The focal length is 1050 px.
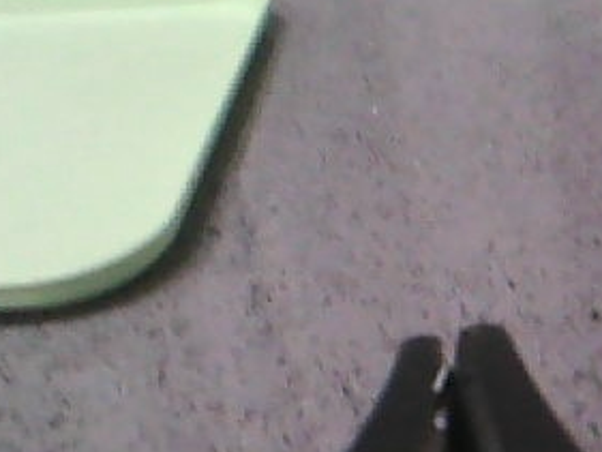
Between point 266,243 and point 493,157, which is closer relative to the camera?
point 266,243

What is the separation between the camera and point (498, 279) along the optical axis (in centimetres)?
29.5

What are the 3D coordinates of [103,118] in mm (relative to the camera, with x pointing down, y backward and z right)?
(-42, -423, -76)

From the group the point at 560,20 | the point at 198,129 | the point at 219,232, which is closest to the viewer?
the point at 219,232

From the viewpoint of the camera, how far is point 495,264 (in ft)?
0.989

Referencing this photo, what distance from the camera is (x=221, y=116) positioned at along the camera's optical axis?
15.47 inches

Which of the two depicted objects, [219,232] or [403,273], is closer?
[403,273]

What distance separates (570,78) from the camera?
0.411 meters

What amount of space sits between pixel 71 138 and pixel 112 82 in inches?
2.14

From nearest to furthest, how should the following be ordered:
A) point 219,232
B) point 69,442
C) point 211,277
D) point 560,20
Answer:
point 69,442, point 211,277, point 219,232, point 560,20

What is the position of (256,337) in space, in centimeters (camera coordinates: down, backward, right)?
(2.9, -28.8, -1.1)

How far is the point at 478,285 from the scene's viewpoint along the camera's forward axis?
0.294 meters

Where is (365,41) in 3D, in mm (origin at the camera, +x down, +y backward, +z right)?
(-83, -475, 29)

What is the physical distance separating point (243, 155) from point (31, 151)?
80 mm

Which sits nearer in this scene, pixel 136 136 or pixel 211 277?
pixel 211 277

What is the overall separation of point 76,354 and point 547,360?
0.123 metres

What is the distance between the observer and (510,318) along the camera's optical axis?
280 millimetres

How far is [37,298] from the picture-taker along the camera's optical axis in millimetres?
304

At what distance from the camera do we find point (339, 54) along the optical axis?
1.516ft

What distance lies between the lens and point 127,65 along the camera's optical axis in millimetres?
473

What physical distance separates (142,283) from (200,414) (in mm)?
65

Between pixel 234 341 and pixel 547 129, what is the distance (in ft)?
0.495
